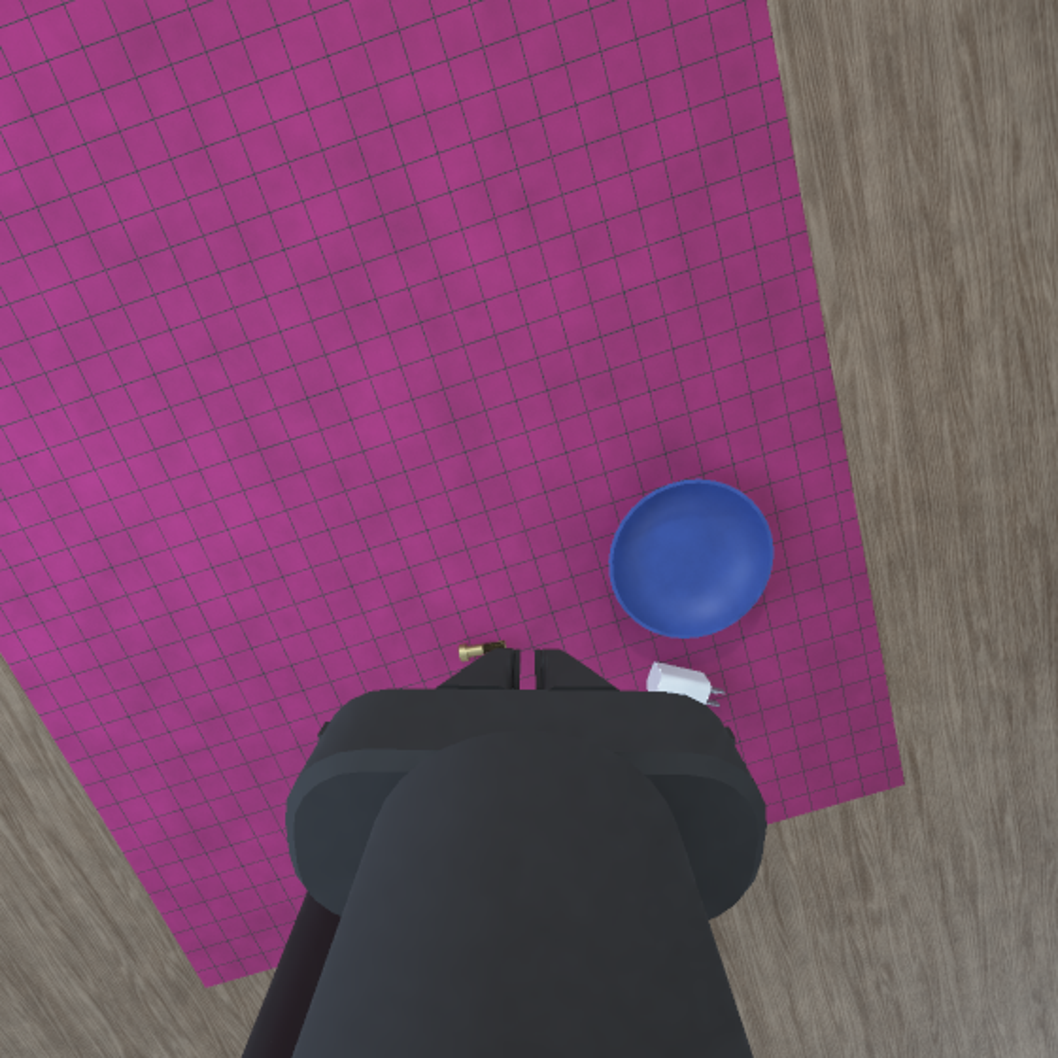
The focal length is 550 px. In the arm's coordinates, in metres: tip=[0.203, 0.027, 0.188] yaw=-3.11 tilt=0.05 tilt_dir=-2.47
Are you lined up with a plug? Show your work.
Plug: at (681, 682)
Spot straight below the gripper: (517, 500)
Gap right in the image ≈ 0.139 m
Gap up in the image ≈ -0.151 m
Image right, in the arm's axes = (cos(yaw), sin(yaw)) = (cos(-3.11), sin(-3.11)) = (-1.000, -0.032)
Image up, in the arm's axes = (-sin(yaw), cos(yaw)) = (0.032, -1.000)
Move = gap right × image right + gap up × image up = 0.139 × (-1.000, -0.032) + (-0.151) × (0.032, -1.000) = (-0.144, 0.147) m
Target = tip + move = (0.203, 0.027) + (-0.144, 0.147) = (0.059, 0.174) m
Distance to move = √((-0.144)² + 0.147²) = 0.206 m
Lined up (within 0.02 m)? 0.206 ≥ 0.02, so no
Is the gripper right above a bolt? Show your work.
Bolt: at (478, 648)
Spot straight below the gripper: (517, 500)
Gap right in the image ≈ -0.032 m
Gap up in the image ≈ -0.127 m
Image right, in the arm's axes = (cos(yaw), sin(yaw)) = (cos(-3.11), sin(-3.11)) = (-1.000, -0.032)
Image up, in the arm's axes = (-sin(yaw), cos(yaw)) = (0.032, -1.000)
Move = gap right × image right + gap up × image up = -0.032 × (-1.000, -0.032) + (-0.127) × (0.032, -1.000) = (0.028, 0.128) m
Target = tip + move = (0.203, 0.027) + (0.028, 0.128) = (0.231, 0.155) m
Distance to move = √(0.028² + 0.128²) = 0.131 m
Lined up (within 0.02 m)? 0.131 ≥ 0.02, so no
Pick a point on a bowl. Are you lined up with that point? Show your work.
Bowl: at (690, 558)
Spot straight below the gripper: (517, 500)
Gap right in the image ≈ 0.147 m
Gap up in the image ≈ -0.048 m
Image right, in the arm's axes = (cos(yaw), sin(yaw)) = (cos(-3.11), sin(-3.11)) = (-1.000, -0.032)
Image up, in the arm's axes = (-sin(yaw), cos(yaw)) = (0.032, -1.000)
Move = gap right × image right + gap up × image up = 0.147 × (-1.000, -0.032) + (-0.048) × (0.032, -1.000) = (-0.149, 0.043) m
Target = tip + move = (0.203, 0.027) + (-0.149, 0.043) = (0.054, 0.070) m
Distance to move = √((-0.149)² + 0.043²) = 0.155 m
Lined up (within 0.02 m)? 0.155 ≥ 0.02, so no
